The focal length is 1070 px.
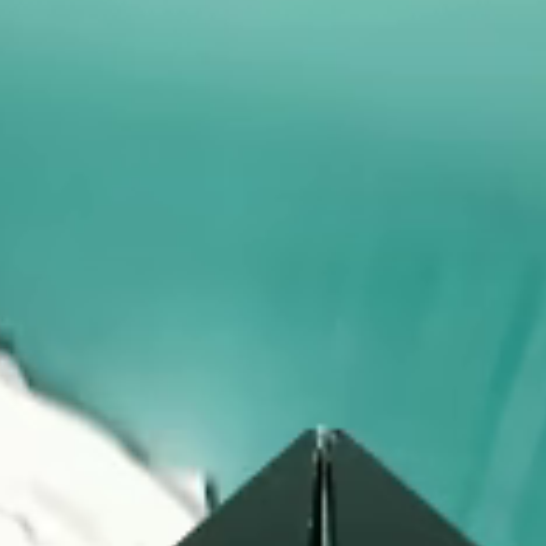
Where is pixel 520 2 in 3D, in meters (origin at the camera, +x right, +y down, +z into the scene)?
(0.134, -0.147, 0.585)

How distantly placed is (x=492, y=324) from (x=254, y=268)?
0.399ft

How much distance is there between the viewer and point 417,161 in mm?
557

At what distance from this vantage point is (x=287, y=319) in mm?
530

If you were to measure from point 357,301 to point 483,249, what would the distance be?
6.8 cm

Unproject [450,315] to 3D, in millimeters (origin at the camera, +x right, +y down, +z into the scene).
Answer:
(87, 21, 526)

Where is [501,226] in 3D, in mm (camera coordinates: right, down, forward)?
(115, -23, 540)

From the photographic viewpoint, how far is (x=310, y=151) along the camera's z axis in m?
0.565

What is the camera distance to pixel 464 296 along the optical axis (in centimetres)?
52.9

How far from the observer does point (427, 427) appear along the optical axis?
1.674 feet

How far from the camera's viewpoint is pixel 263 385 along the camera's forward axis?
521 millimetres

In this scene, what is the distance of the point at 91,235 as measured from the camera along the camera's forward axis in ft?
1.825

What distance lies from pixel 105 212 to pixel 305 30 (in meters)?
0.152

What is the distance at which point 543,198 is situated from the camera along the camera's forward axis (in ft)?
1.780

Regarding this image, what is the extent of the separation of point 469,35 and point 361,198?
112mm

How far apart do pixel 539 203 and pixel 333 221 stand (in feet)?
0.341

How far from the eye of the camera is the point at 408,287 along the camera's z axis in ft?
1.745

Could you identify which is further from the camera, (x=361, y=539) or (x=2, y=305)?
(x=2, y=305)

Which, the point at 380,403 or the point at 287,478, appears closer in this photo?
the point at 287,478

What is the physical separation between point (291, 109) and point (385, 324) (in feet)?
0.432
